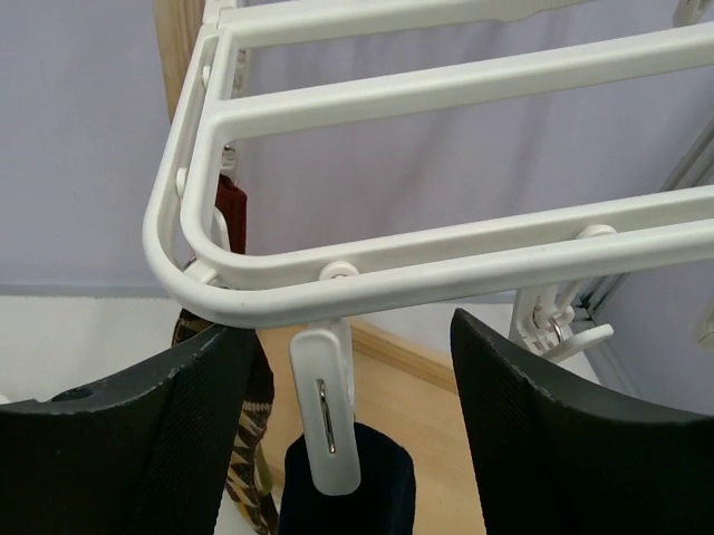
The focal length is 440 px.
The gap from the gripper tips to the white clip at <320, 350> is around 3.5 cm.
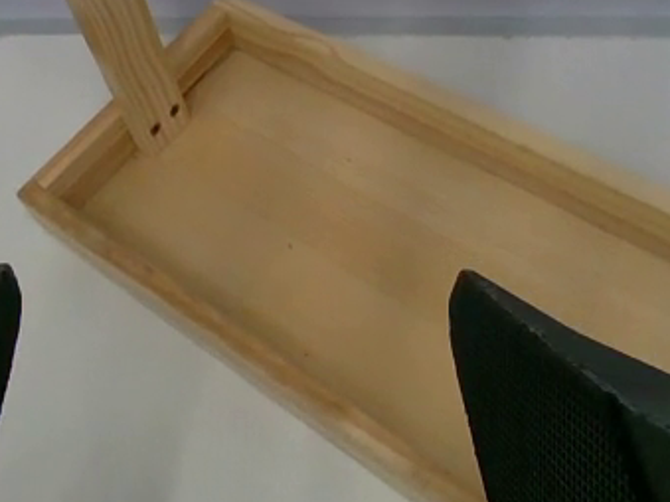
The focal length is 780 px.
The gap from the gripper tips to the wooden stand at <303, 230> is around 40.0 cm.
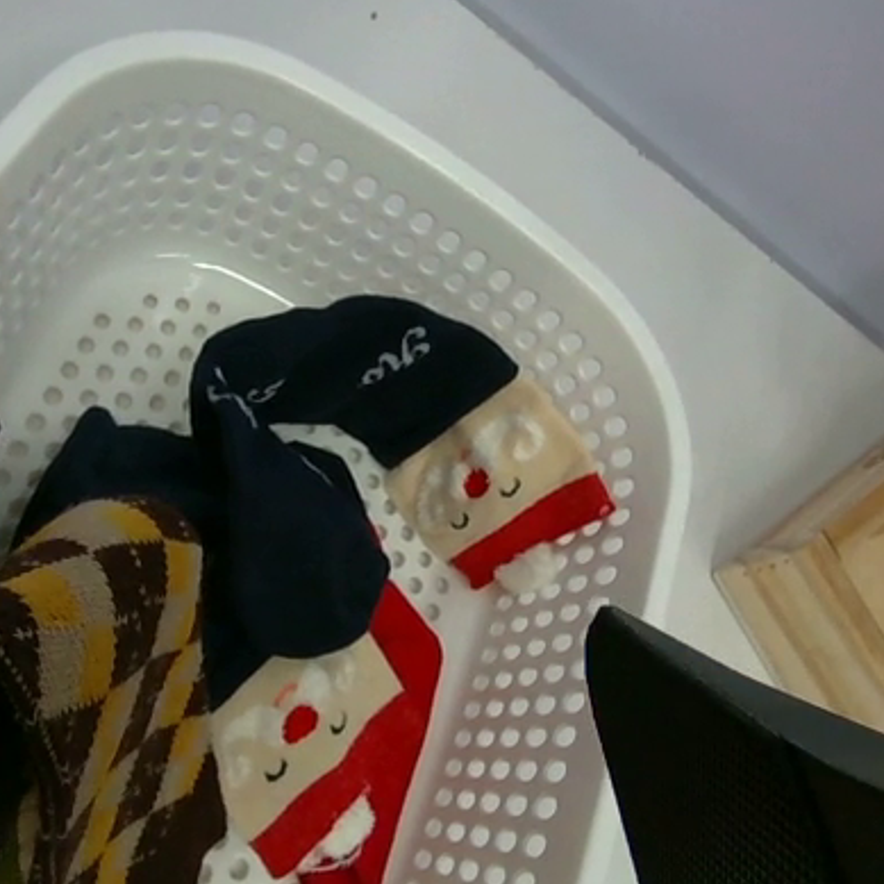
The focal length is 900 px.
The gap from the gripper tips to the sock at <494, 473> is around 17.8 cm.
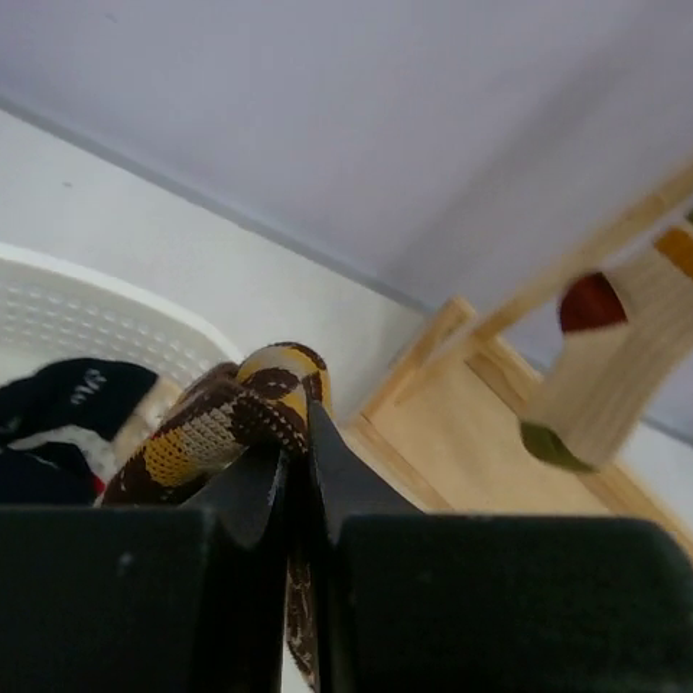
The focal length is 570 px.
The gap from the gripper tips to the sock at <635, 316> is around 29.5 cm.
